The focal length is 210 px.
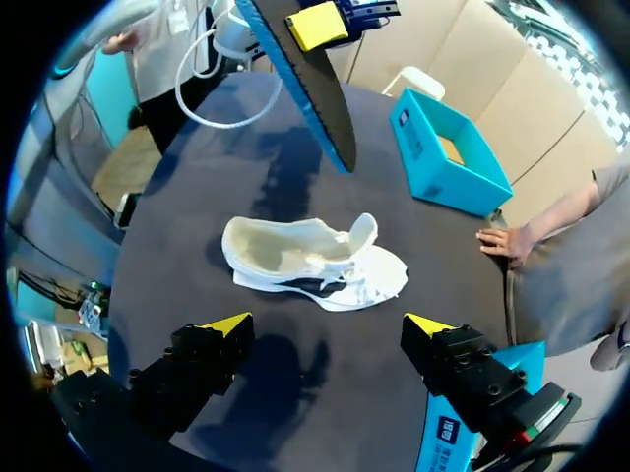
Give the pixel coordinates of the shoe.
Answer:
[316, 261]

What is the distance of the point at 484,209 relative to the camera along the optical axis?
19.05 inches

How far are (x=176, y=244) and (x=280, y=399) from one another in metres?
0.320

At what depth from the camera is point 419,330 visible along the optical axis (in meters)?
0.085

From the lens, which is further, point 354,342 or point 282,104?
point 282,104

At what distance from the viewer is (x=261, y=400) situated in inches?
9.48

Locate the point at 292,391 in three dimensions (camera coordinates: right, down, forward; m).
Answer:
(-0.056, 0.234, 0.259)

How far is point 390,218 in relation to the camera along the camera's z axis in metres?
0.428

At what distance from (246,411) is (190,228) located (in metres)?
0.334

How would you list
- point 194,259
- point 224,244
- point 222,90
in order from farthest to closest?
point 222,90 > point 194,259 > point 224,244

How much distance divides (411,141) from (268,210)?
0.405 meters

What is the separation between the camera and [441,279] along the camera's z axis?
39.7 centimetres

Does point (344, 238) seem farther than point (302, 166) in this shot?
No

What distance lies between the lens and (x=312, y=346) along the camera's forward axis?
296 millimetres

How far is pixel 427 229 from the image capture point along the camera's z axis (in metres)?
0.442

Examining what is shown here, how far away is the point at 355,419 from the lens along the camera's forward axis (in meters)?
0.254

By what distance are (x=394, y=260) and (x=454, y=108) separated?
218.5 centimetres

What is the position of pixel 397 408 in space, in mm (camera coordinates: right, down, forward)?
(124, 303, 272)
